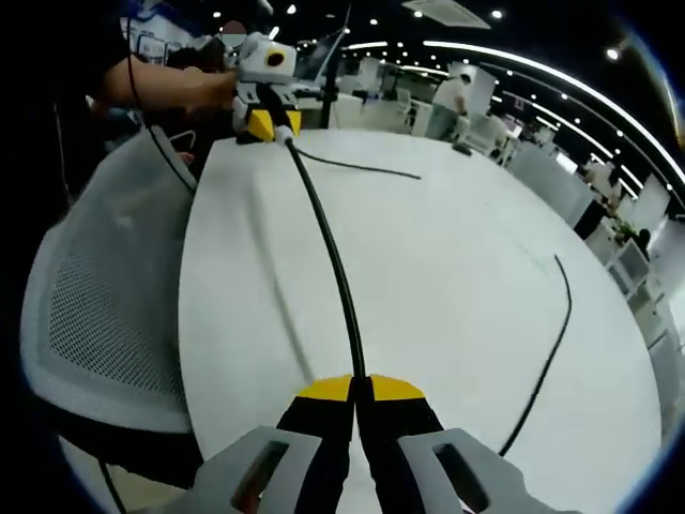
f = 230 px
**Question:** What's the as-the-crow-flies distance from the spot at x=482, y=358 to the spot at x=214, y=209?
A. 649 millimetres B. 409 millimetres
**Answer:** B.

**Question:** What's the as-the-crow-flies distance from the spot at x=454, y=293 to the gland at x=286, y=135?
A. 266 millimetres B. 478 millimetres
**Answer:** A.

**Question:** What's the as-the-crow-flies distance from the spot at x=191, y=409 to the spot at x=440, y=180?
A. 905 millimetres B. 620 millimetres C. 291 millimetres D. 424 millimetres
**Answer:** B.

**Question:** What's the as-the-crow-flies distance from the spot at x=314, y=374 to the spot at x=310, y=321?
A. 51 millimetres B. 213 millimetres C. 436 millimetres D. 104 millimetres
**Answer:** A.

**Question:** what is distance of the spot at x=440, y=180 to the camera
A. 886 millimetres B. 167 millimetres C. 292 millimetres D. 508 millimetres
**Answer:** D.

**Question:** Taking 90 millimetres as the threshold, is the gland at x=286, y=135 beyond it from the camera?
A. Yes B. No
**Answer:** A.

